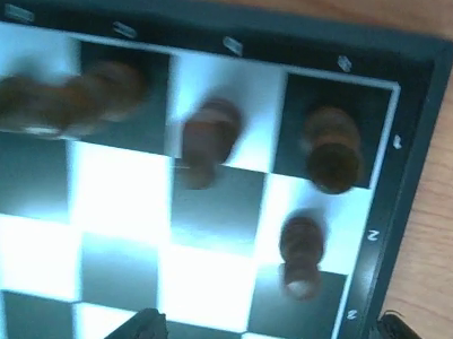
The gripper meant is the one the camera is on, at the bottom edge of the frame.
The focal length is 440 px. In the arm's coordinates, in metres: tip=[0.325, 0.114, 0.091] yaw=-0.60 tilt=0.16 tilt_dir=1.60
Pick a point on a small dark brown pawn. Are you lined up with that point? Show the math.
Small dark brown pawn: at (301, 243)
Spot straight below the gripper: (284, 259)
Offset right in the image ≈ 0.005 m
Offset up in the image ≈ 0.002 m
Image right, in the arm's axes = (cos(yaw), sin(yaw)) = (cos(-0.60), sin(-0.60)) = (0.825, -0.565)
Image up, in the arm's axes = (-sin(yaw), cos(yaw)) = (0.565, 0.825)
Move = offset right × image right + offset up × image up = 0.005 × (0.825, -0.565) + 0.002 × (0.565, 0.825) = (0.005, -0.001) m
New position = tip + move = (0.325, 0.114) + (0.005, -0.001) = (0.330, 0.113) m
Distance to move = √(0.005² + (-0.001)²) = 0.005 m
Lined up (within 0.02 m)? 0.005 < 0.02, so yes
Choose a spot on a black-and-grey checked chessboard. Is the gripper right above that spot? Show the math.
Black-and-grey checked chessboard: at (419, 137)
Spot straight below the gripper: (284, 259)
Offset right in the image ≈ 0.038 m
Offset up in the image ≈ 0.033 m
Image right, in the arm's axes = (cos(yaw), sin(yaw)) = (cos(-0.60), sin(-0.60)) = (0.825, -0.565)
Image up, in the arm's axes = (-sin(yaw), cos(yaw)) = (0.565, 0.825)
Move = offset right × image right + offset up × image up = 0.038 × (0.825, -0.565) + 0.033 × (0.565, 0.825) = (0.050, 0.006) m
New position = tip + move = (0.325, 0.114) + (0.050, 0.006) = (0.375, 0.120) m
Distance to move = √(0.050² + 0.006²) = 0.050 m
Lined up (within 0.02 m)? 0.050 ≥ 0.02, so no
